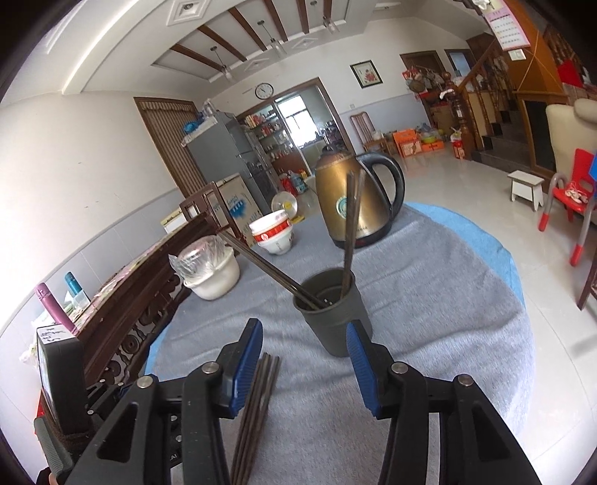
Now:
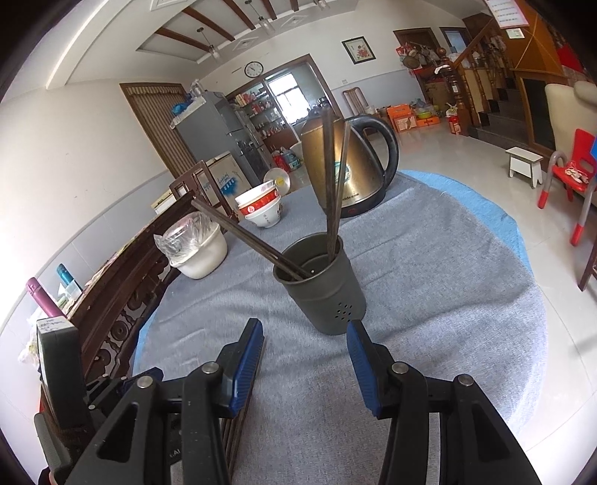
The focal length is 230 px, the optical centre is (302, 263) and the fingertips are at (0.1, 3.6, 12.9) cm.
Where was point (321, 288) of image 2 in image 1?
[334, 317]
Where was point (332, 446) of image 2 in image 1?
[341, 452]
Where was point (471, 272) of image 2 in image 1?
[466, 302]
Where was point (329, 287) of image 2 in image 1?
[341, 316]
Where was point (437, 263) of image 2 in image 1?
[436, 294]
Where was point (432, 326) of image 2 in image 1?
[430, 350]
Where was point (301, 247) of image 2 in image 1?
[317, 279]
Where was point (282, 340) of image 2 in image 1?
[296, 361]
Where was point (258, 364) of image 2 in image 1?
[273, 380]
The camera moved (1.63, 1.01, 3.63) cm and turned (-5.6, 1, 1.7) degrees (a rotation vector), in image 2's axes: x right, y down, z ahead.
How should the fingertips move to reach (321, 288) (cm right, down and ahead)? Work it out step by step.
Same point in image 1: (334, 317)
Lens distortion: too large to triangulate
Depth by eye ~ 22.0 cm
Right of the camera = (x - centre x) * depth / focal length = (321 - 302) * 22.0 / 230 = 1.8 cm
Down from the camera = (y - centre y) * depth / focal length = (288 - 263) * 22.0 / 230 = 2.4 cm
Offset = (right, down, depth) - fingertips = (1.8, 2.4, 22.0) - (0.1, 3.6, 12.9) = (1.7, -1.2, 9.1) cm
If I closed now, would that point be between the fingertips? no
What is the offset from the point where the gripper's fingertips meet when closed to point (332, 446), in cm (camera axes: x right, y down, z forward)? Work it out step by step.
Same point in image 1: (341, 452)
Lens distortion: too large to triangulate
Depth by eye ~ 16.5 cm
Right of the camera ~ 2.8 cm
Down from the camera ~ 17.2 cm
Offset = (right, down, depth) - fingertips = (2.8, 17.2, 16.5) - (0.1, 3.6, 12.9) = (2.7, 13.6, 3.6) cm
If I closed now, would that point be between the fingertips? no
